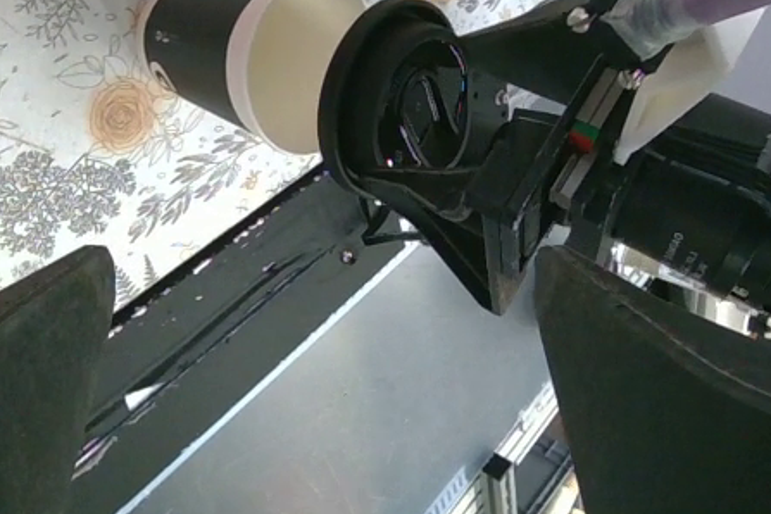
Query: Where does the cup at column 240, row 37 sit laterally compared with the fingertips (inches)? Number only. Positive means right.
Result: -1.6
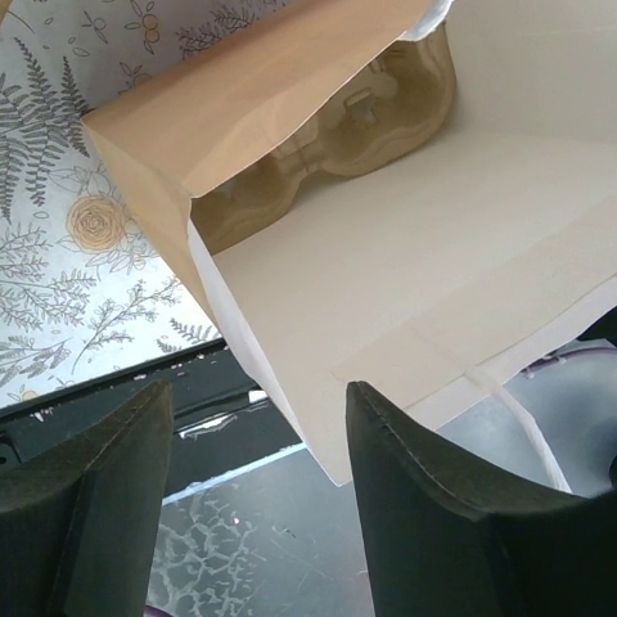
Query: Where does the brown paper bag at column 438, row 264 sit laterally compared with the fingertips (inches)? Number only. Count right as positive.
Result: +3.1
